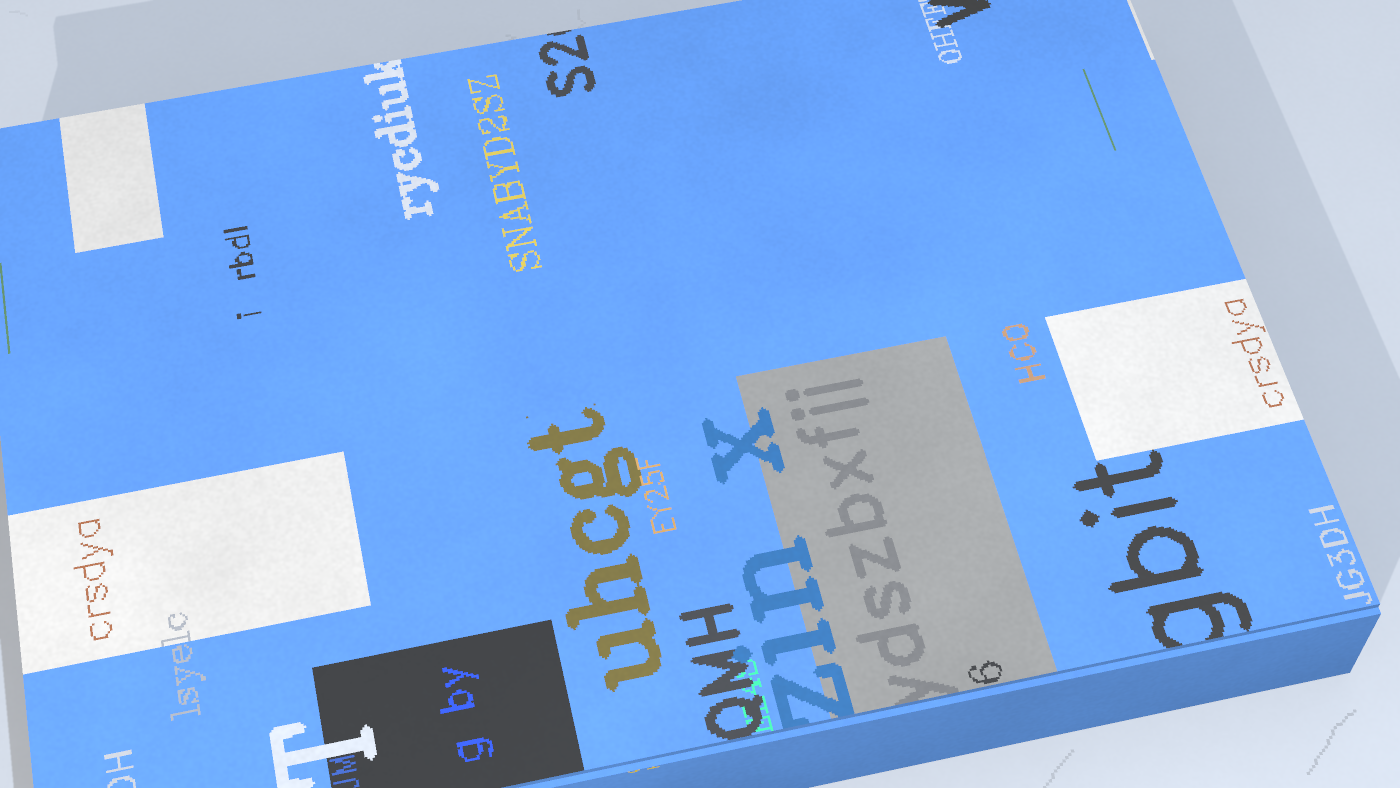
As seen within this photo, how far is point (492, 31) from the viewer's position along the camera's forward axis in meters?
0.412

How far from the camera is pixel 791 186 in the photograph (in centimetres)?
37.1

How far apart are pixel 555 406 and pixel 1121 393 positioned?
0.080m

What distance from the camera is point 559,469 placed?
346mm

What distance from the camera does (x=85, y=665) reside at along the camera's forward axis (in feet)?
1.082

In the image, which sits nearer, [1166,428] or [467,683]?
[467,683]

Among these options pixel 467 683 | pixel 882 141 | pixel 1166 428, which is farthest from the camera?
pixel 882 141

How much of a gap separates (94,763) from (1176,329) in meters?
0.161

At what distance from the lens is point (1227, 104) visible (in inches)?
15.93

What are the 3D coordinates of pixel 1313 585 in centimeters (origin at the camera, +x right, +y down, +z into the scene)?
(8.3, 2.6, 33.7)

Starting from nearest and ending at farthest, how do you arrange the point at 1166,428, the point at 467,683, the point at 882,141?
the point at 467,683 < the point at 1166,428 < the point at 882,141

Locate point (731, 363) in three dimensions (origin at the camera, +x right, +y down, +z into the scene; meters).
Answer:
(0.004, -0.004, 0.355)

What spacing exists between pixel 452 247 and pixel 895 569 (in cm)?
8.2

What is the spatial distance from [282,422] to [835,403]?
0.078 m

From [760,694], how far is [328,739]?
5.7 cm

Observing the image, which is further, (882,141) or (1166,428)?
(882,141)

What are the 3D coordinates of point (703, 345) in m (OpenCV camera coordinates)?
(0.001, -0.007, 0.357)

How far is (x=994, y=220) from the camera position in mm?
368

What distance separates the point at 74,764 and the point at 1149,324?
16.1 centimetres

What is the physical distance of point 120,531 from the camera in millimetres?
340

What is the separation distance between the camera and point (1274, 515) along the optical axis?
0.342 m

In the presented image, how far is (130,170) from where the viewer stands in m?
0.372
